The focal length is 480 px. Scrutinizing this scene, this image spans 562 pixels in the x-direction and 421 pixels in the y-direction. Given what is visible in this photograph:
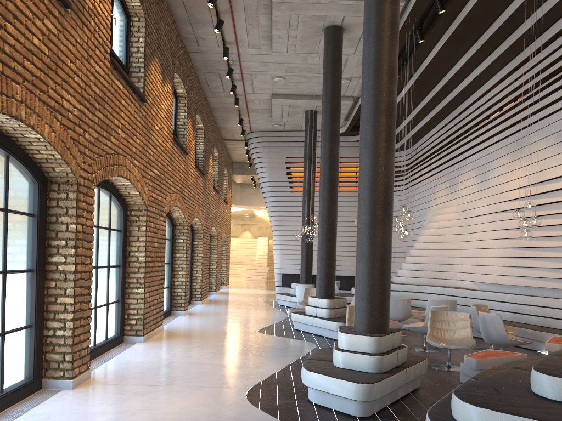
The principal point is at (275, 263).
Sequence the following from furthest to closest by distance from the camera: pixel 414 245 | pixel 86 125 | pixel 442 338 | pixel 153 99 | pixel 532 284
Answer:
pixel 414 245
pixel 532 284
pixel 153 99
pixel 442 338
pixel 86 125

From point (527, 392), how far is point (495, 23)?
7.48 m

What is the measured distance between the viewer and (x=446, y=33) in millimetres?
9313

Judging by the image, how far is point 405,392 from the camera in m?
5.26

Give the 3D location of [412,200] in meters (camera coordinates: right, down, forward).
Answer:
(4.42, -2.01, 15.59)

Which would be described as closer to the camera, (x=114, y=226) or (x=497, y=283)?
(x=114, y=226)

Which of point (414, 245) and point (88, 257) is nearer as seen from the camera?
point (88, 257)

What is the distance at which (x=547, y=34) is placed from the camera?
8.04 metres

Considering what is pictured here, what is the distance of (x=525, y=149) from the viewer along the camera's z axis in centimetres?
863

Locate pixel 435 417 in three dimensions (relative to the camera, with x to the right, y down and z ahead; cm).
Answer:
(113, 109, 341)

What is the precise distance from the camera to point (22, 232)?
15.6 feet

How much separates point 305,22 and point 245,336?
6.09 metres

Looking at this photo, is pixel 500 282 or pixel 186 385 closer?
pixel 186 385

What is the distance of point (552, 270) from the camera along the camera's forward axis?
8.42m

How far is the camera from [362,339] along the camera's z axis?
4863 millimetres

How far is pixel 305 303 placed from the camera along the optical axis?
38.2 feet

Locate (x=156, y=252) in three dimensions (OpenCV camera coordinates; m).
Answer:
(-2.14, -0.18, 8.72)

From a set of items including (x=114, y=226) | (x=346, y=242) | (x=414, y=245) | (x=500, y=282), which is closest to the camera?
(x=114, y=226)

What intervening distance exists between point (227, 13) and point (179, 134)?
3.02 meters

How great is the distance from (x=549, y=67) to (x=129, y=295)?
7991mm

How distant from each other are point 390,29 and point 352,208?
1264 centimetres

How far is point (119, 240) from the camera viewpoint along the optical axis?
25.6 ft

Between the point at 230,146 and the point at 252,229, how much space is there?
18.4m
